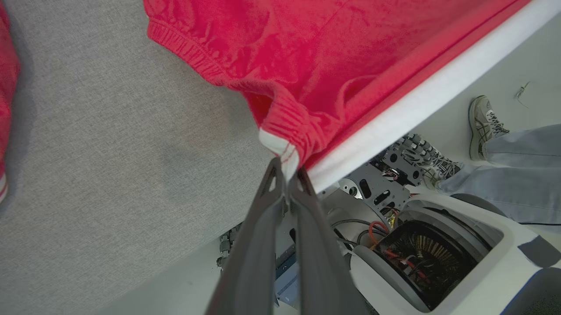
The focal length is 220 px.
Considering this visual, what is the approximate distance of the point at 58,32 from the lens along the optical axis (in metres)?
0.165

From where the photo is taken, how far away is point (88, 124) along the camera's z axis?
186 mm

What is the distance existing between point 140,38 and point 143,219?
7.13 inches

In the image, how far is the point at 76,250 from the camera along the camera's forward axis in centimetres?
21.1

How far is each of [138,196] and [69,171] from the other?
6.3 cm

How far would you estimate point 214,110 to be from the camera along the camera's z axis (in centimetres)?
21.9

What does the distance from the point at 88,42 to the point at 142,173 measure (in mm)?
125

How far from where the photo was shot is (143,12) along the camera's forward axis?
18.1 cm

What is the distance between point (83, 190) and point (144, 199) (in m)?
0.054

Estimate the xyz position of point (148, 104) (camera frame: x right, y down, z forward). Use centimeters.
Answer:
(-12.3, -4.2, 19.8)

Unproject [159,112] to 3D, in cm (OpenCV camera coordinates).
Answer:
(-11.5, -3.6, 20.3)

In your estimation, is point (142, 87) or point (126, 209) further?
point (126, 209)

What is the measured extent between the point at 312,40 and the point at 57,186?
292 mm

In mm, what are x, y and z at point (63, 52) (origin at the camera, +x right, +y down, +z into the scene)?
(-182, -82, 169)

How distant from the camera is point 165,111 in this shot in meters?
0.204

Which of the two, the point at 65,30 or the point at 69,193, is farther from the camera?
the point at 69,193

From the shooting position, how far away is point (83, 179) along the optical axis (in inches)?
7.70

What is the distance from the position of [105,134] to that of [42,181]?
0.073 m

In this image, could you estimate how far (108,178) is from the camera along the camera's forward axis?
0.666 ft

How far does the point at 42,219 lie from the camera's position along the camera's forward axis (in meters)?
0.192

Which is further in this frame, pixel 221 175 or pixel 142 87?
pixel 221 175
